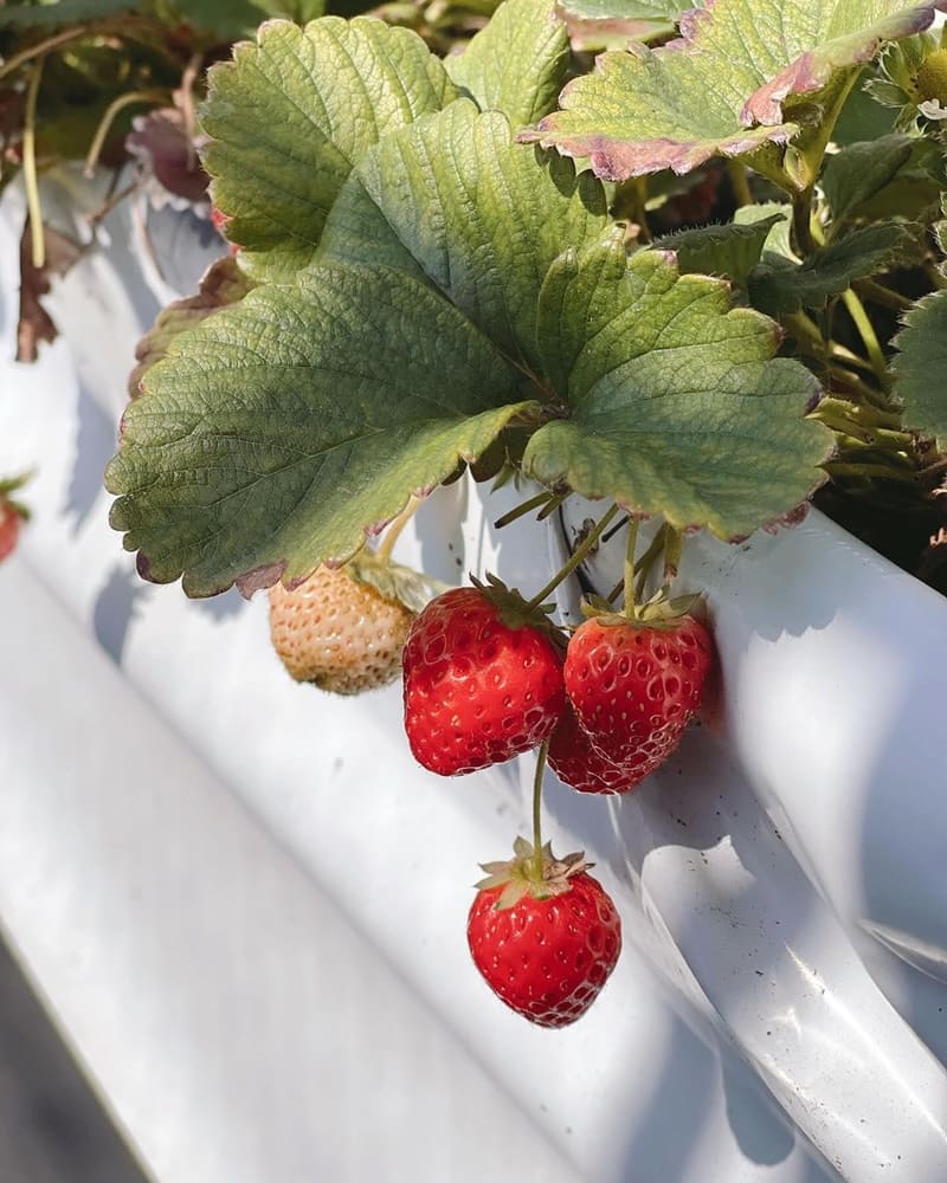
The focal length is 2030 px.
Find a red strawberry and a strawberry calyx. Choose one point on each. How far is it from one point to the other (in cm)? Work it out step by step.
Red strawberry: at (478, 679), depth ≈ 40.4 cm
Strawberry calyx: at (643, 612), depth ≈ 39.8 cm
Difference in the image plane ≈ 3.5 cm
Depth difference = 40.4 - 39.8 = 0.6 cm
Total distance = sqrt(difference in the image plane^2 + depth difference^2) = sqrt(3.5^2 + 0.6^2) = 3.6 cm
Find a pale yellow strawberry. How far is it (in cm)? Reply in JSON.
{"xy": [339, 632], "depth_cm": 46.8}
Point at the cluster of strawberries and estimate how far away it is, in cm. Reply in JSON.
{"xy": [504, 717], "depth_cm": 40.5}
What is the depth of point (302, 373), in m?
0.401
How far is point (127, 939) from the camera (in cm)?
66.6
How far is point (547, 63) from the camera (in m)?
0.439
